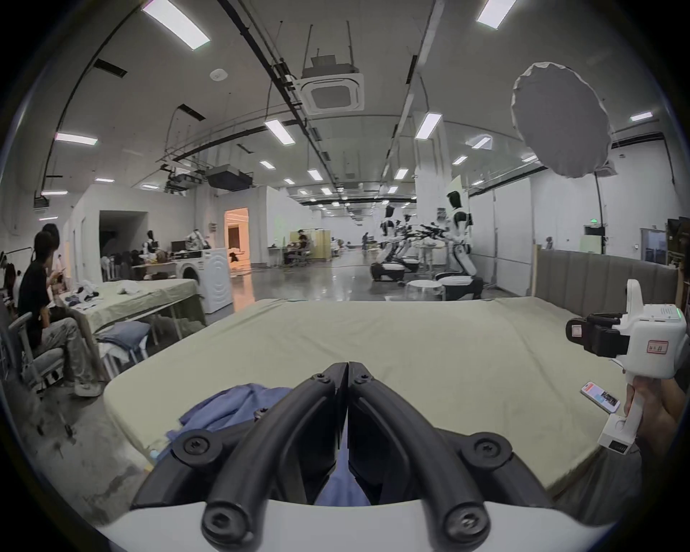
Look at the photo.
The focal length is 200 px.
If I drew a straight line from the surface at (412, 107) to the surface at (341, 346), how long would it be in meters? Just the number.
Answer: 7.39
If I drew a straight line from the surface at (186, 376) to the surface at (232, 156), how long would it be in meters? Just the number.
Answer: 9.19
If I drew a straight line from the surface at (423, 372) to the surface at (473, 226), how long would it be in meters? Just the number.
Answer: 4.39
